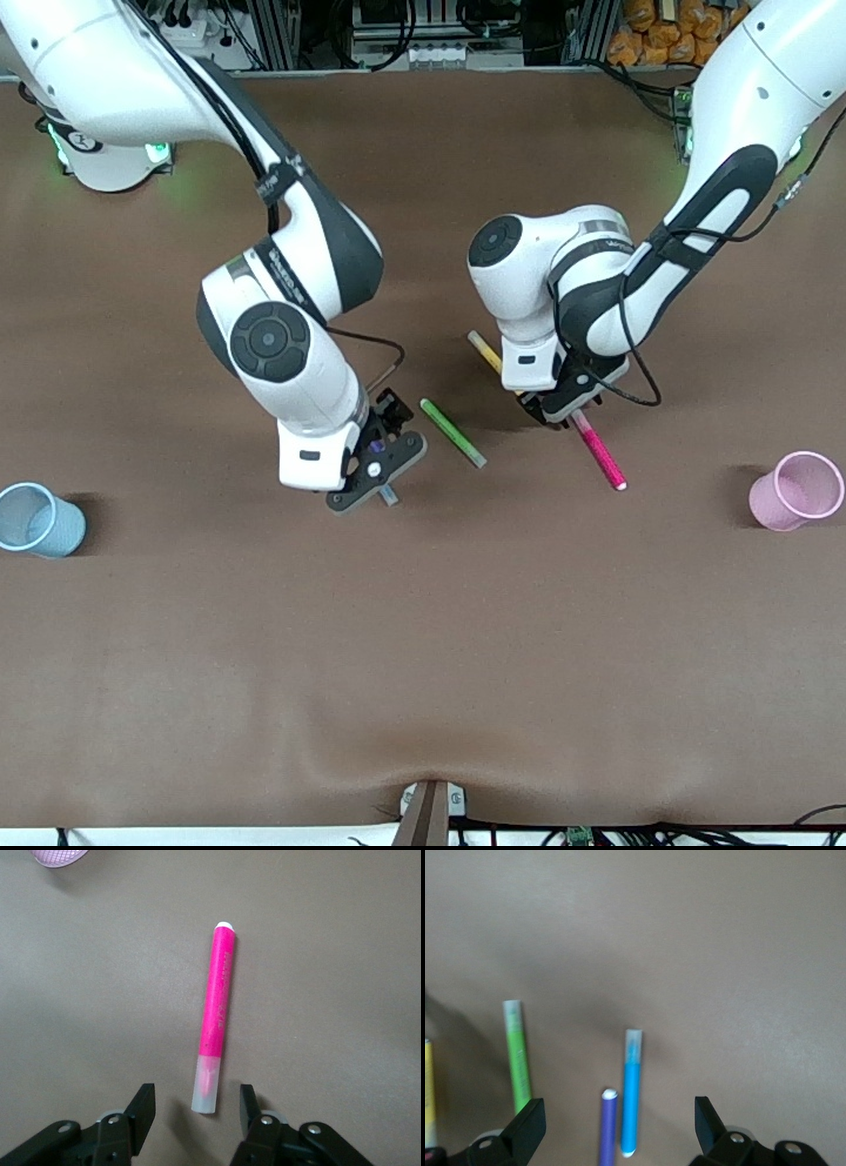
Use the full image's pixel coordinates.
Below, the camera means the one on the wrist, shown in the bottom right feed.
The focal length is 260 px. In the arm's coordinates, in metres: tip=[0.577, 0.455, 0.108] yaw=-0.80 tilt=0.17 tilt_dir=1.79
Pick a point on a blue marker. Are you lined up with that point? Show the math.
Blue marker: at (630, 1103)
Spot straight below the gripper: (639, 1065)
Offset right in the picture ≈ -0.008 m
Offset up in the picture ≈ -0.038 m
Picture right, in the arm's axes = (cos(yaw), sin(yaw)) = (cos(-0.80), sin(-0.80)) = (0.697, -0.717)
Picture up, in the arm's axes = (-sin(yaw), cos(yaw)) = (0.717, 0.697)
Move = offset right × picture right + offset up × picture up = -0.008 × (0.697, -0.717) + (-0.038) × (0.717, 0.697) = (-0.033, -0.021) m
Goal = tip + move = (0.577, 0.455) + (-0.033, -0.021) = (0.544, 0.434) m
Length of the move = √((-0.033)² + (-0.021)²) = 0.039 m
Lined up (within 0.02 m)? 0.039 ≥ 0.02, so no
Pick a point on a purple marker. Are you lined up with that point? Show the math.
Purple marker: at (608, 1125)
Spot straight below the gripper: (639, 1065)
Offset right in the picture ≈ -0.032 m
Offset up in the picture ≈ -0.063 m
Picture right, in the arm's axes = (cos(yaw), sin(yaw)) = (cos(-0.80), sin(-0.80)) = (0.697, -0.717)
Picture up, in the arm's axes = (-sin(yaw), cos(yaw)) = (0.717, 0.697)
Move = offset right × picture right + offset up × picture up = -0.032 × (0.697, -0.717) + (-0.063) × (0.717, 0.697) = (-0.067, -0.021) m
Goal = tip + move = (0.577, 0.455) + (-0.067, -0.021) = (0.510, 0.434) m
Length of the move = √((-0.067)² + (-0.021)²) = 0.070 m
Lined up (within 0.02 m)? 0.070 ≥ 0.02, so no
